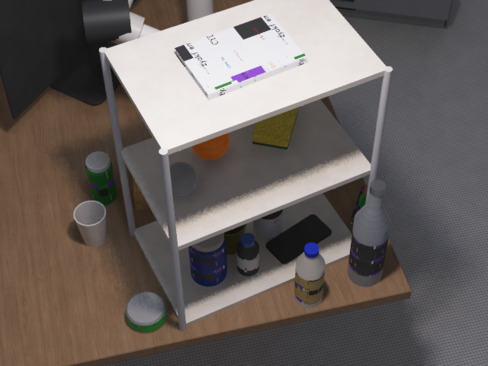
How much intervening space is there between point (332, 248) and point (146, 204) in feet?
1.454

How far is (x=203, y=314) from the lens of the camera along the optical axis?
2033 mm

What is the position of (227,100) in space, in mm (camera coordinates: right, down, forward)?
(-29, -145, 1673)

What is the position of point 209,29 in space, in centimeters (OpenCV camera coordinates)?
(-6.5, -28.8, 179.4)

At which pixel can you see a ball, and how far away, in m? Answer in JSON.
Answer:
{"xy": [182, 178], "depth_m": 1.841}

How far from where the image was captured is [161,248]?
7.041ft

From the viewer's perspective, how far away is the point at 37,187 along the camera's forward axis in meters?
2.281

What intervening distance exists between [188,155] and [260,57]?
324 mm

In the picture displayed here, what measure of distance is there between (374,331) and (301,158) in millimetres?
1062

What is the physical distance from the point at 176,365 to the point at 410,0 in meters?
1.602

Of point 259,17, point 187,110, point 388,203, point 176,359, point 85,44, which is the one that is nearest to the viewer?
point 187,110

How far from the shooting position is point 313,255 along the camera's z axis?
76.09 inches

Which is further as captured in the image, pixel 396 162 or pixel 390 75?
pixel 396 162

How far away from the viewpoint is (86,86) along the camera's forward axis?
2485 millimetres

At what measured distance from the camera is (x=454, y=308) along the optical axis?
2.899 meters

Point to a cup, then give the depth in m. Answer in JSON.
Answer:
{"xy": [91, 222], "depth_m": 2.176}

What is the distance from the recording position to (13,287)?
2.097m

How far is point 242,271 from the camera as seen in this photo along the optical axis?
208.6cm

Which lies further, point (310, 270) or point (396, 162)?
point (396, 162)
